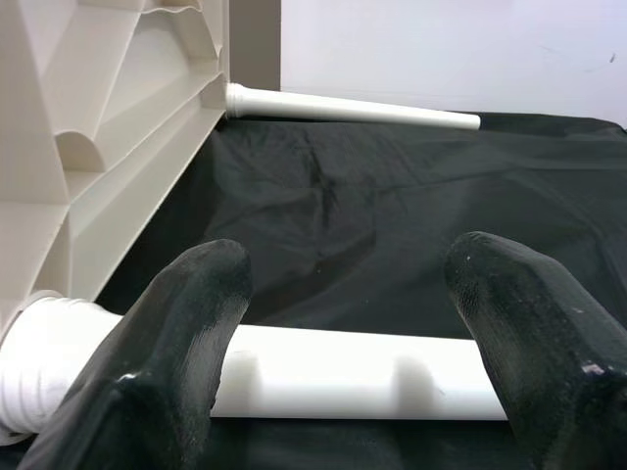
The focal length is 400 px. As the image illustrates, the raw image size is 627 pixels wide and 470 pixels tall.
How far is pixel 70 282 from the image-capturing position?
15.7 centimetres

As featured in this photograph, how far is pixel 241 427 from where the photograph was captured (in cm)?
15.5

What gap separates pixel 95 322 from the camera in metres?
0.14

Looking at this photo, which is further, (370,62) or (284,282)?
(370,62)

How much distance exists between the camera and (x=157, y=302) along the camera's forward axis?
0.07m

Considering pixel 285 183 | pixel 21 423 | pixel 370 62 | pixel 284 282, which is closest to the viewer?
pixel 21 423

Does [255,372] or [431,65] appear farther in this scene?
[431,65]

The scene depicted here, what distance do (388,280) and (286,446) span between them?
127 millimetres

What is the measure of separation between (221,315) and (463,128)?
0.57 m

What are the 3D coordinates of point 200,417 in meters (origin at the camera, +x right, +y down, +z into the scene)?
(-0.020, 0.032, 0.069)

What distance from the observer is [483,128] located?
0.60 metres

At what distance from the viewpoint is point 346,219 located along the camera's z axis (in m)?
0.32

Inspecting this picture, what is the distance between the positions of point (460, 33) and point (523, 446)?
2.168 feet

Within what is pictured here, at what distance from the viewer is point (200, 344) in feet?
0.22

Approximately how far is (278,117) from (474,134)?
277mm

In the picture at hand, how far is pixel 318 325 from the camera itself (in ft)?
0.69

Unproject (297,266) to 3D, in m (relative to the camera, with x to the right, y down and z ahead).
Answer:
(-0.011, 0.021, 0.260)

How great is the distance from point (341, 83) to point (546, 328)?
620 millimetres

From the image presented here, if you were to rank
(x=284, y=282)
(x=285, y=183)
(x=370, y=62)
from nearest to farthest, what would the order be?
(x=284, y=282) → (x=285, y=183) → (x=370, y=62)

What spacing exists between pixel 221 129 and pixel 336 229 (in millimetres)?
277

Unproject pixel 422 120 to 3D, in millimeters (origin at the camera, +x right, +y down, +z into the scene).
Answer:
(152, -160, 561)

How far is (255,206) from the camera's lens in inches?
13.08

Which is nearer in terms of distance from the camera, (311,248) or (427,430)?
(427,430)
